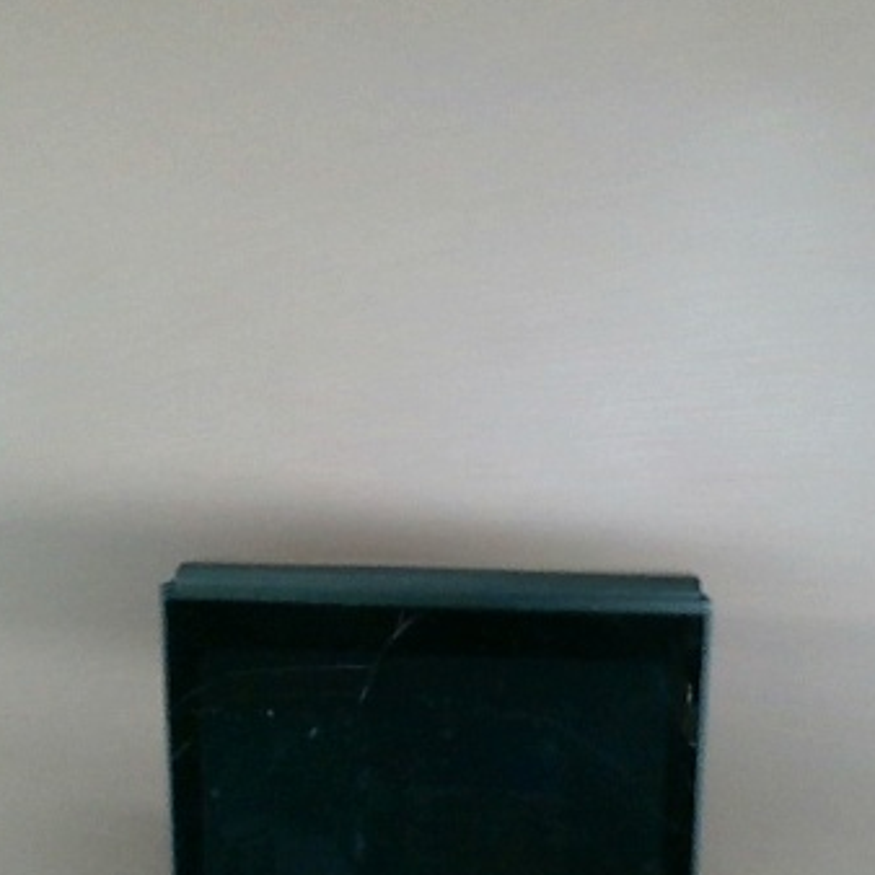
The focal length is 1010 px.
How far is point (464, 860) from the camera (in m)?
0.14
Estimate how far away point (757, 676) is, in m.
0.23
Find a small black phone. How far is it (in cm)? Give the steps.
Position in the image: (436, 767)
Edge pixels: (177, 857), (695, 871)
Apparent span = √((695 - 177)² + (871 - 857)²) = 518 px
Actual span ≈ 7.1 cm
Distance from the camera = focal length × actual span / apparent span = 1010 × 7.1 / 518 = 13.8 cm
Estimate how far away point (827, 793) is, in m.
0.23
